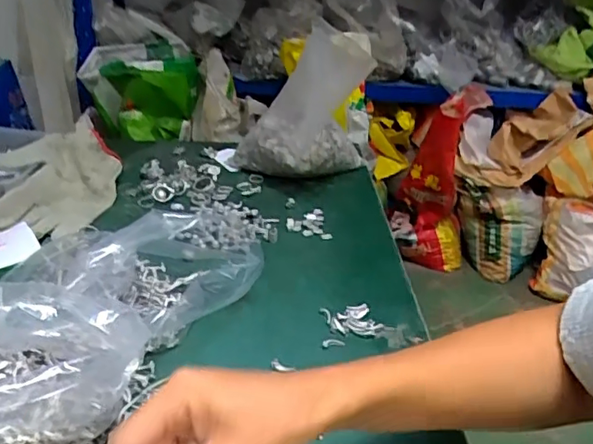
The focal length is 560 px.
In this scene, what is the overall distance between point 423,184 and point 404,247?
33.1cm

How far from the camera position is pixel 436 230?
1.925m

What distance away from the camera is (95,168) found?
723 mm

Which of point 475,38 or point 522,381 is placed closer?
point 522,381

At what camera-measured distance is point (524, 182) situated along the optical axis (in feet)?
5.909

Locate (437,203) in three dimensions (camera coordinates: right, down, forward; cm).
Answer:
(47.6, -6.1, 185.8)

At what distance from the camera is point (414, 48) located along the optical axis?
1.877 metres

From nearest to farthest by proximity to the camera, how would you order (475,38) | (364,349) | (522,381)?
(522,381)
(364,349)
(475,38)

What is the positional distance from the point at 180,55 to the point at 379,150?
0.742m

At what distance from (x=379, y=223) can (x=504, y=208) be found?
128.0 centimetres

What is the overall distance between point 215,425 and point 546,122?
1803 millimetres

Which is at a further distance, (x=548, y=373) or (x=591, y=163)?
(x=591, y=163)

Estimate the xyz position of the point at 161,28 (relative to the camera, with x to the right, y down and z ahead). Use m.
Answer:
(-0.426, -0.610, 1.776)

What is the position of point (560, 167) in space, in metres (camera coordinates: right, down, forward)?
(0.881, -0.181, 1.816)

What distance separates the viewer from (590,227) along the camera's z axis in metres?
1.738

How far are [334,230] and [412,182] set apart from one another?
1.126m

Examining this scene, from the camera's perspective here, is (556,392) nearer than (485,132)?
Yes

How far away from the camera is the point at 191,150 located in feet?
2.855

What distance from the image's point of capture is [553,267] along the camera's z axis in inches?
69.35

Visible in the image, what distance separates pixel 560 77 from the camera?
1.873 meters

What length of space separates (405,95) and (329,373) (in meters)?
1.898

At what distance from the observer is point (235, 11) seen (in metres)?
1.835

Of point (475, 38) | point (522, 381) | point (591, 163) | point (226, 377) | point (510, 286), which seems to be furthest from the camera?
point (510, 286)
